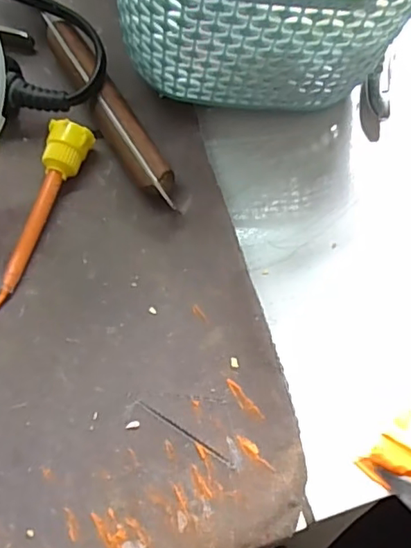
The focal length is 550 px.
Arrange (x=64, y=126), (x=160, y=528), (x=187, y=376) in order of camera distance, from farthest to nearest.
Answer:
1. (x=64, y=126)
2. (x=187, y=376)
3. (x=160, y=528)

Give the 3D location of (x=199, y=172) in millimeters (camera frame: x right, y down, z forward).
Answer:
(-2, -41, 220)

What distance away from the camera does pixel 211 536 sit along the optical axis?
17.2 cm

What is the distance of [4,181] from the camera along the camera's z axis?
220 mm

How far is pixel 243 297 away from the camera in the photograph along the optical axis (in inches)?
7.73

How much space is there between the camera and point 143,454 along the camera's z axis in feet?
0.59

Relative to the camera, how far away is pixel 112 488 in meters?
0.18

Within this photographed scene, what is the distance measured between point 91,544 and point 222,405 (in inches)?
2.40

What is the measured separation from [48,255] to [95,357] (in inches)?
1.78

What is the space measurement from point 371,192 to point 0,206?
0.493ft

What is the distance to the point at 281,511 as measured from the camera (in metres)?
0.18

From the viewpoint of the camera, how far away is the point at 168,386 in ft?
0.62

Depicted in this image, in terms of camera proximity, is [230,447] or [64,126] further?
[64,126]

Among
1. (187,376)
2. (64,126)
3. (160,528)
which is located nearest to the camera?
(160,528)

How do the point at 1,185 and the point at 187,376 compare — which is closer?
the point at 187,376

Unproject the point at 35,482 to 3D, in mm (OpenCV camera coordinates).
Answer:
(-56, 68, 176)

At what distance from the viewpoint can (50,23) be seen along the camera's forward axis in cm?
23.5

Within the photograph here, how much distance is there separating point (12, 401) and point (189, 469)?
0.215ft

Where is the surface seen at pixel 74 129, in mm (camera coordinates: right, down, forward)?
(-51, -56, 213)

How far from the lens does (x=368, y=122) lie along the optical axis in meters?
0.24

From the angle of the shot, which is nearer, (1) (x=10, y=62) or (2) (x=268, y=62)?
(2) (x=268, y=62)

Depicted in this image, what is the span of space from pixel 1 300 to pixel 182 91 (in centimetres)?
10.6
